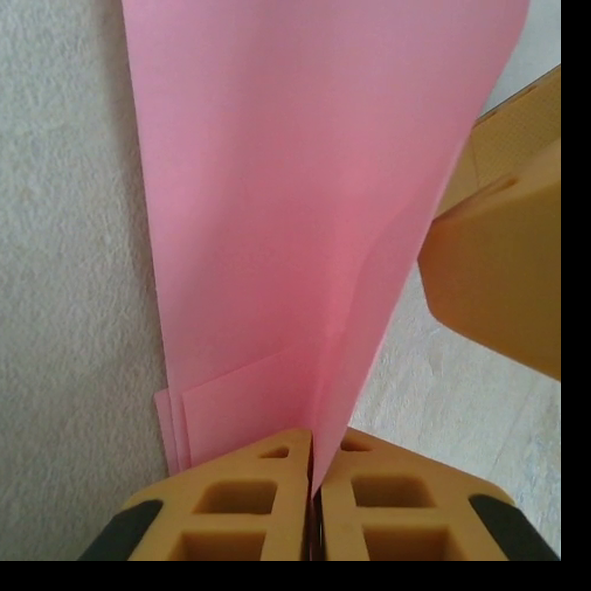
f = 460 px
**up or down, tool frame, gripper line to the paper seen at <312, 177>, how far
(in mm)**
Up: 48 millimetres

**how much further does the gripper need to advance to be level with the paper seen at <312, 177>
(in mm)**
28 millimetres

